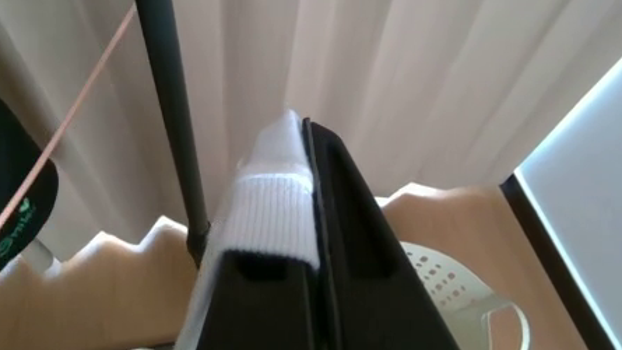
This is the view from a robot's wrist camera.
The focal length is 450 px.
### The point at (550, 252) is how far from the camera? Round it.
54 inches

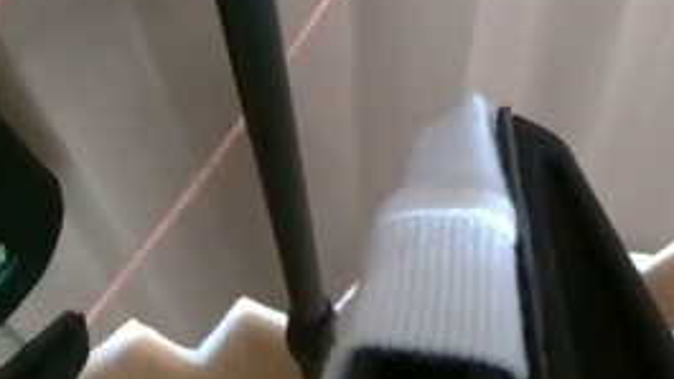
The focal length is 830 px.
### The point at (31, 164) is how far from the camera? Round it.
28 inches

